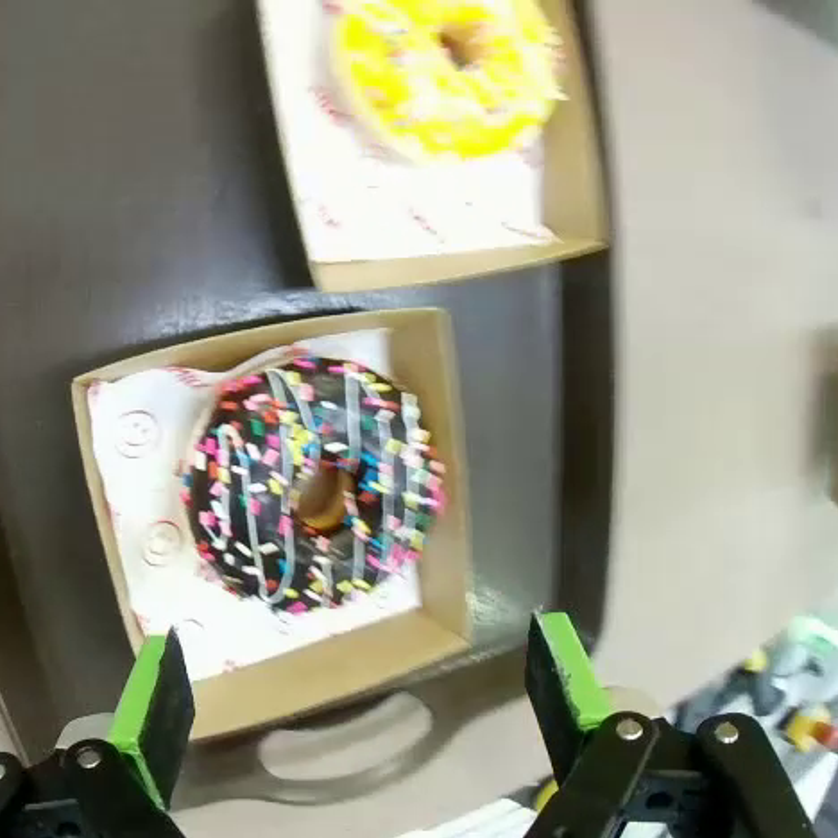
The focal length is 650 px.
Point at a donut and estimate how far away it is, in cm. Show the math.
Location: (312, 473)
Opposite edges: (190, 529), (429, 437)
Size in pixels = √((429 - 190)² + (529 - 437)²) = 256 px
Actual size ≈ 9.0 cm
Depth = focal length · actual size / size in pixels = 650 · 9.0 / 256 = 22.9 cm
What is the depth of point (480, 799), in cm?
35.0
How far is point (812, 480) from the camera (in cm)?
42.2
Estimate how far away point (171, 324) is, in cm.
23.1
